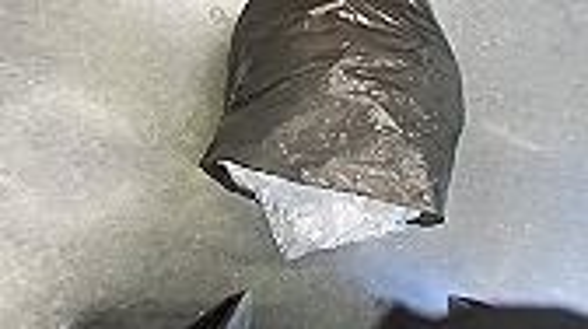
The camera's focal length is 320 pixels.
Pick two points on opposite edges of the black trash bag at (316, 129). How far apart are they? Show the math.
Real span ≈ 22.8 cm
Edge pixels: (222, 129), (460, 129)
Span in the image = 460 − 222 = 238 px
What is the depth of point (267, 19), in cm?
31.1
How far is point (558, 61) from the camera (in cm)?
75.7
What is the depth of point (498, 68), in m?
0.678
